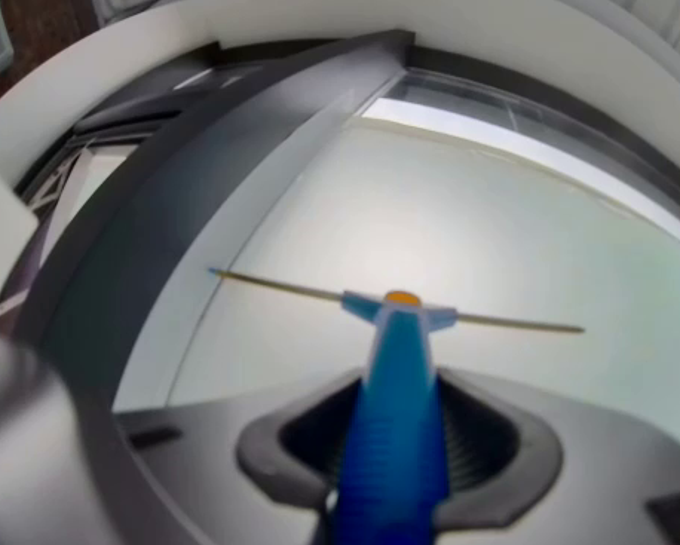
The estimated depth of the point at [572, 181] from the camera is 238 mm.
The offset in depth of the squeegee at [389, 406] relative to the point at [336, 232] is -164 mm.
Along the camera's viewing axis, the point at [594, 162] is 328 mm out.
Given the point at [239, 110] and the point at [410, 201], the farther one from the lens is the point at [410, 201].
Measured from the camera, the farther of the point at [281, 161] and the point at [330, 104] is the point at [330, 104].
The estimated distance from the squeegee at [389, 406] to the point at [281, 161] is 267 mm.
